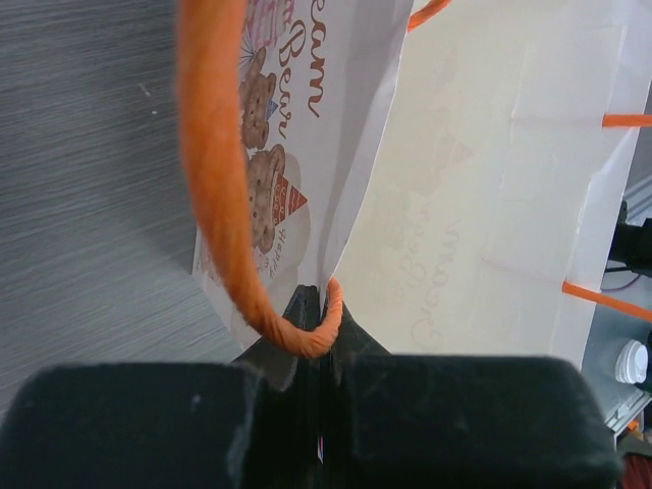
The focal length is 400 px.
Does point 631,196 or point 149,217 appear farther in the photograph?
point 631,196

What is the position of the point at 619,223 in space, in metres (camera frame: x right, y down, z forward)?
(0.486, -0.038, 0.656)

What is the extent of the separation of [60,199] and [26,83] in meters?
0.08

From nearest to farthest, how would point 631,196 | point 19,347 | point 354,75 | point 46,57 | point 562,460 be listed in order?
point 562,460
point 354,75
point 46,57
point 19,347
point 631,196

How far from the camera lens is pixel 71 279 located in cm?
31.0

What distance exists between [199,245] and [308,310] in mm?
259

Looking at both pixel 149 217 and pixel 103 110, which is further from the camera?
pixel 149 217

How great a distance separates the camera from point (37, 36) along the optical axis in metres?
0.27

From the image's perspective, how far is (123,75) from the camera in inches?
11.83

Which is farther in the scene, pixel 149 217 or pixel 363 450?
pixel 149 217

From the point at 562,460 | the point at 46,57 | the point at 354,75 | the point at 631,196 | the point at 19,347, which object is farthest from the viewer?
the point at 631,196

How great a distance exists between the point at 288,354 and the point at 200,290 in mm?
298

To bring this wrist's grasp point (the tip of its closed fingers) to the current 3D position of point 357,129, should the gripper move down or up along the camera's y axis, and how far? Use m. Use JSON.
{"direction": "up", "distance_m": 0.047}

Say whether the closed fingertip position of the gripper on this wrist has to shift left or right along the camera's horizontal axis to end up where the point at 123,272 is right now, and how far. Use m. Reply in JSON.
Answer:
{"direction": "left", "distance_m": 0.164}

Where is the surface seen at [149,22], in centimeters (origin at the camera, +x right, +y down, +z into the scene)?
(-13.5, -17.0, 30.1)

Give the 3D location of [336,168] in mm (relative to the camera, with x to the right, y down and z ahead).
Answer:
(2, -19, 100)

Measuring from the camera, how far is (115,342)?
336mm

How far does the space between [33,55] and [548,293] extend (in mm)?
377

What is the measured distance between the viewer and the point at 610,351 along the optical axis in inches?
31.94

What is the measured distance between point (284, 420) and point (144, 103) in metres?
0.32

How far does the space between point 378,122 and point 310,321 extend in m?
0.05

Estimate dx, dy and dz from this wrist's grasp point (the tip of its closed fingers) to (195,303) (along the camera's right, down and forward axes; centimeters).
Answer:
(-11.7, 3.3, 21.4)

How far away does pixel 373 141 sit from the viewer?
97 millimetres

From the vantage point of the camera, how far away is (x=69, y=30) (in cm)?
27.9

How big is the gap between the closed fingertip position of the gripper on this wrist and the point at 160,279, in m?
0.24

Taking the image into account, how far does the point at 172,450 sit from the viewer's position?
0.03m

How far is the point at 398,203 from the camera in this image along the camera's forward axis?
25.6 centimetres
